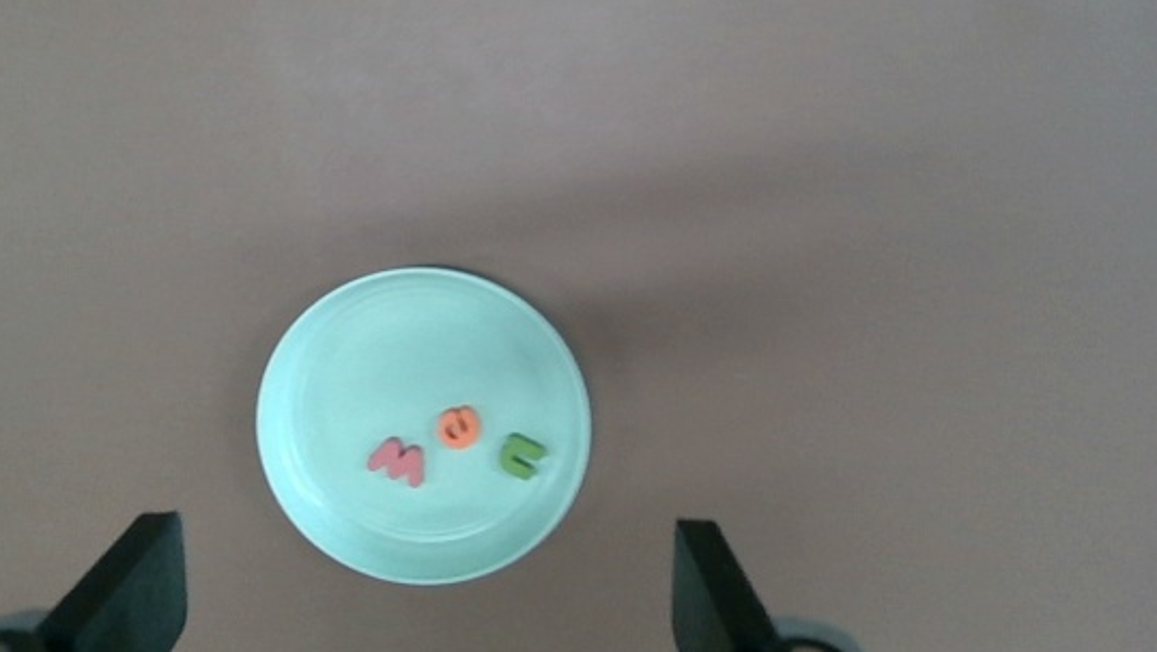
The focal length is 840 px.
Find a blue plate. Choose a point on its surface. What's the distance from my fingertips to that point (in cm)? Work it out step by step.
Where the fingertips would meet: pixel (436, 534), depth ≈ 16.4 cm
Blue plate: pixel (411, 487), depth ≈ 51.8 cm
Ahead = object depth − fingertip depth = 51.8 − 16.4 = 35.4 cm
Right of the fingertips ≈ -3.9 cm
Down from the fingertips ≈ 10.0 cm
Distance = √(ahead² + right² + down²) = √(35.4² + (-3.9)² + 10.0²) = 37.0 cm
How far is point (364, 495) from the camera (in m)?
0.523
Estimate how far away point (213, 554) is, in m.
0.539
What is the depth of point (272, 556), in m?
0.538
